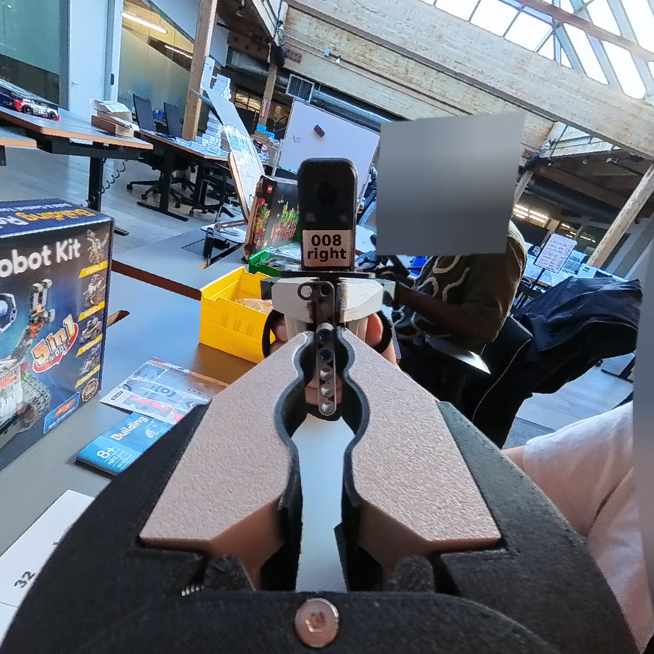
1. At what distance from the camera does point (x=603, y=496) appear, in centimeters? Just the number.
36.2
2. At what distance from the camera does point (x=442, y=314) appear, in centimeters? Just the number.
109.6
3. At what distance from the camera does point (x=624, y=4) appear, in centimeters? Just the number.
516.1
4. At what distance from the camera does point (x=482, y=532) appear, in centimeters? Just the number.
6.1
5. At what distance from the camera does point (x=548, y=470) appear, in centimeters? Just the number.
40.9
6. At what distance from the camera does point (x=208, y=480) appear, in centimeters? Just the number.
7.2
